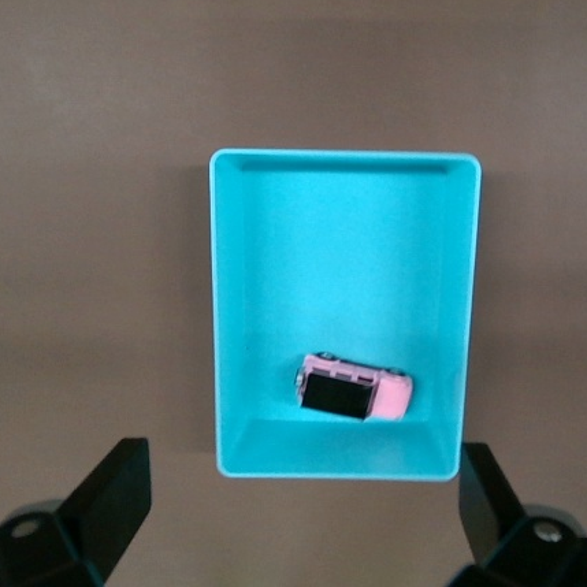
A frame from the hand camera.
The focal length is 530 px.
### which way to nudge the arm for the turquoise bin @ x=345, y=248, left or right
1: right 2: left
1

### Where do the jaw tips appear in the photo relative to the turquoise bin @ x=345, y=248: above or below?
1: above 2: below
2

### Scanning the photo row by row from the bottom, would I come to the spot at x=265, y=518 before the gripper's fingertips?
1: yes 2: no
1

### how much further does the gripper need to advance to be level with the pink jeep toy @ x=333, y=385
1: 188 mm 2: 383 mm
2

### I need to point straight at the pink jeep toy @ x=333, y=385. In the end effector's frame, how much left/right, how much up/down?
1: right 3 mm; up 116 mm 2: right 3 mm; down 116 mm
2

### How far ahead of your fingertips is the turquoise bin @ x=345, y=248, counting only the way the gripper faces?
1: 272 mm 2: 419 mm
2

